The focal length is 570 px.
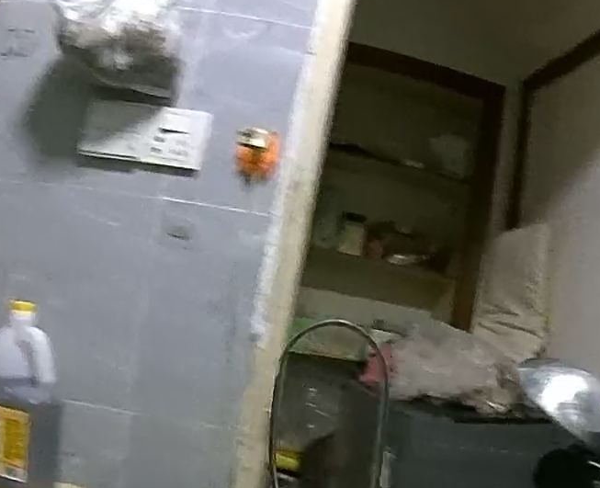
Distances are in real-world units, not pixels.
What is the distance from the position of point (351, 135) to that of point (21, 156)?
1569 mm

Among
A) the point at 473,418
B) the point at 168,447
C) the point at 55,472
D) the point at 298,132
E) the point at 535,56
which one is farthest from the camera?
the point at 535,56

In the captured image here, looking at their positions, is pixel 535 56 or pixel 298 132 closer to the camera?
pixel 298 132

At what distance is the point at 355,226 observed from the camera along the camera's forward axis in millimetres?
2135

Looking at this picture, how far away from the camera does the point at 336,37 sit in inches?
32.63

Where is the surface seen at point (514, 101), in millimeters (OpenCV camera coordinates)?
(836, -611, 2122)

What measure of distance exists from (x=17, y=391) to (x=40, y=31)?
53.7 centimetres

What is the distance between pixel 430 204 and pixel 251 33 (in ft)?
4.928

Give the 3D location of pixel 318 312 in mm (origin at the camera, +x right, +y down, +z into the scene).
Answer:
(69, 256, 2116)

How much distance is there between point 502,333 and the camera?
1.726 m

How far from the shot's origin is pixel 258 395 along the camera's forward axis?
765mm

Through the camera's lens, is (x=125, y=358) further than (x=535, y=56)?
No

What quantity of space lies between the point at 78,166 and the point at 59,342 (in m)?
0.247

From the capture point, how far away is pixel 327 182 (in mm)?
2149

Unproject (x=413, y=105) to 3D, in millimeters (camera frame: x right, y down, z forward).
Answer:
(445, -575, 2210)

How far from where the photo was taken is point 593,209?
4.809 ft

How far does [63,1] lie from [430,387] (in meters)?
1.121

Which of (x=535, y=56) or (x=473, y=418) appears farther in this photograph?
(x=535, y=56)

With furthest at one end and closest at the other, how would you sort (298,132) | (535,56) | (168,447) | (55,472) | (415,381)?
(535,56) > (415,381) > (298,132) > (168,447) > (55,472)

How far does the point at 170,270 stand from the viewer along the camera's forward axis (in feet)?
2.491

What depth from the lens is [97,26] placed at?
68.5 centimetres

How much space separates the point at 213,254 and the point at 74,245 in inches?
7.71

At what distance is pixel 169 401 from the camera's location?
742 mm
